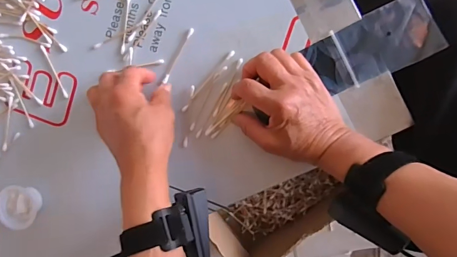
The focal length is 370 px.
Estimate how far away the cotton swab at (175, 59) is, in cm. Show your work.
Opposite edges: (191, 27), (161, 85)
Physical size ≈ 7.6 cm
Apparent size = √((191 - 161)² + (85 - 27)²) = 65 px
Depth = focal length · physical size / apparent size = 370 · 7.6 / 65 = 43.3 cm
